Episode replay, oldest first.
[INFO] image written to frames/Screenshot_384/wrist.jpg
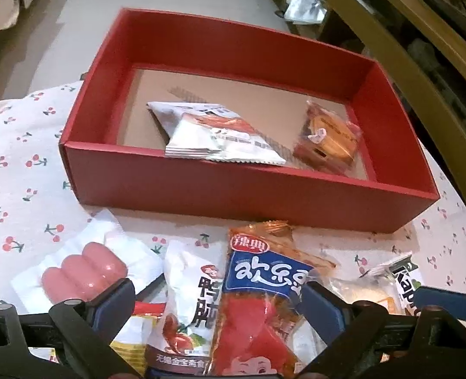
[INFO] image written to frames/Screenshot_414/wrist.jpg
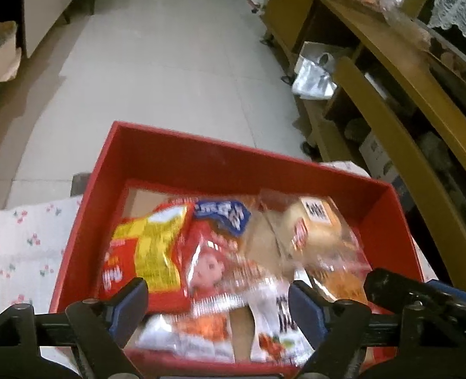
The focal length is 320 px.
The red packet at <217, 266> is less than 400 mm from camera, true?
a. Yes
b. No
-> a
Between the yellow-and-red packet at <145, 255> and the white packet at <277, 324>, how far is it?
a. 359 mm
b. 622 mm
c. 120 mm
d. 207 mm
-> c
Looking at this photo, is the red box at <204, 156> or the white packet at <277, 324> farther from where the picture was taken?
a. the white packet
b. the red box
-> b
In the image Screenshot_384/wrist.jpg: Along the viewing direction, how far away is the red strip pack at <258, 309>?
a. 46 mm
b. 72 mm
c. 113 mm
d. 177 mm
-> d
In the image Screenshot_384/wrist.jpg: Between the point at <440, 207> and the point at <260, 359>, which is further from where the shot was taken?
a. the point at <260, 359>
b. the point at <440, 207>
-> b
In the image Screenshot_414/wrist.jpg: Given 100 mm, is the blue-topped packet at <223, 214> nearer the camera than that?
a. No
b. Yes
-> a
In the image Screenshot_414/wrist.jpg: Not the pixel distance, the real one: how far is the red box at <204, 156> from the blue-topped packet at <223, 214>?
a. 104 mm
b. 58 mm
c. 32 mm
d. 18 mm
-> b
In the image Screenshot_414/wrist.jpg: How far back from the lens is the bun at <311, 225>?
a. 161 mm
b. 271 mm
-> b
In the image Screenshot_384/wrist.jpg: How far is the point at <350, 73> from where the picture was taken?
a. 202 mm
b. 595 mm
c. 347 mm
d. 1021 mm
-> c
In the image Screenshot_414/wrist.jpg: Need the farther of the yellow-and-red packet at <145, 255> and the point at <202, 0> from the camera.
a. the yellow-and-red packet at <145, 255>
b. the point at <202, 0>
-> b
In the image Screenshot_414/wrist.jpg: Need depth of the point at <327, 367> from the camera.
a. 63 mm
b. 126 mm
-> a
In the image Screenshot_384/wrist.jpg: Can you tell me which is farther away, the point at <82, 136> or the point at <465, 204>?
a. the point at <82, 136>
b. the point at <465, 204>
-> b
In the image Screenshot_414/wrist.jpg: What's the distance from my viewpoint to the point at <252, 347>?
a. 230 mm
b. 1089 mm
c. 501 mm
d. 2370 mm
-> a
